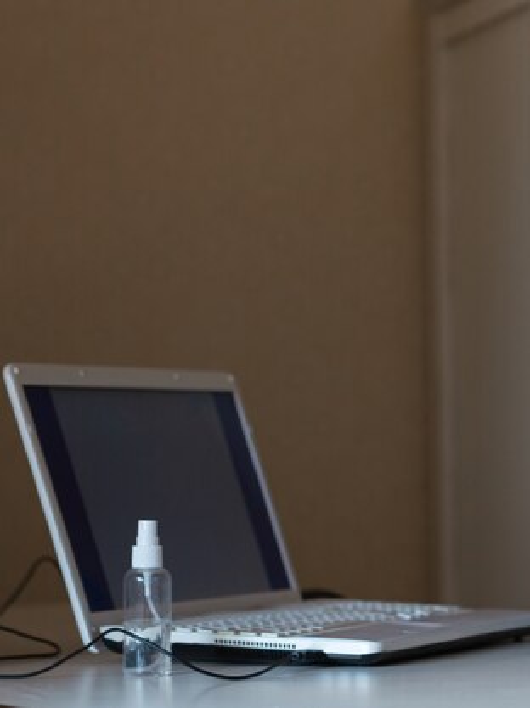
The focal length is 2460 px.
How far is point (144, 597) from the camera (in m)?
2.040
